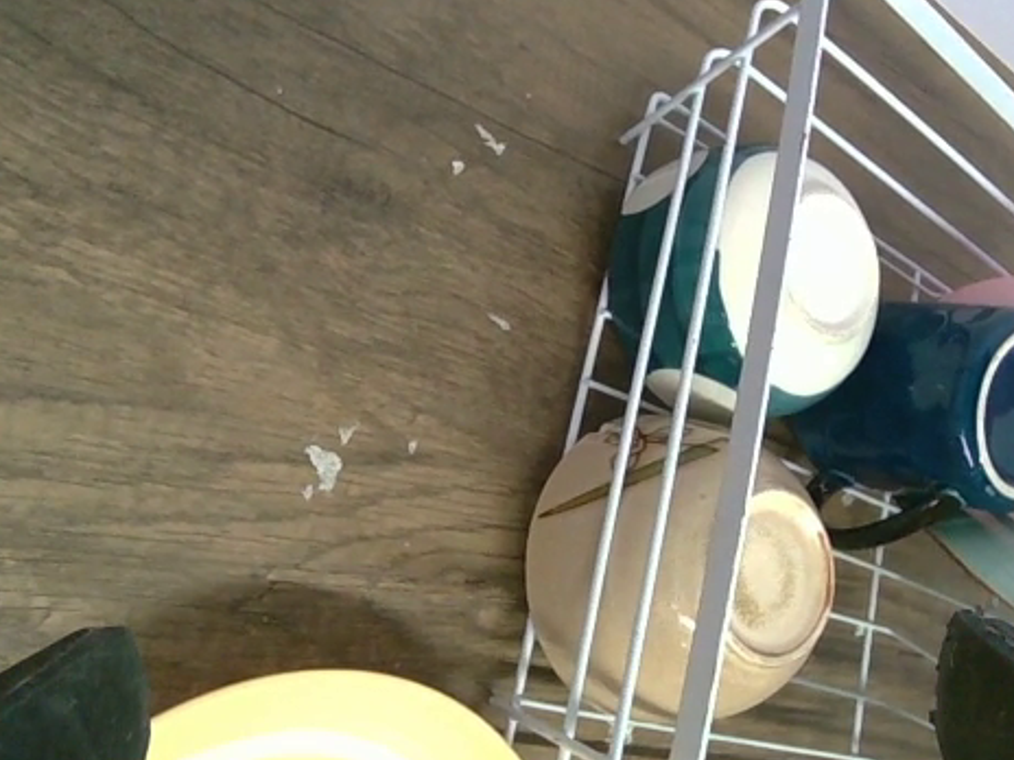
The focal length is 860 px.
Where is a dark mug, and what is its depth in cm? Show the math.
Location: (956, 416)
Edges: (909, 304), (962, 509)
Span in pixels = sqrt((962 - 909)^2 + (509 - 304)^2) = 212 px
True span ≈ 8.7 cm
Depth = focal length * true span / span in pixels = 860 * 8.7 / 212 = 35.3 cm
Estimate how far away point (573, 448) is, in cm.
32.1
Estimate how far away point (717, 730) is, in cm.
36.9
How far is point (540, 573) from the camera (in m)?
0.298
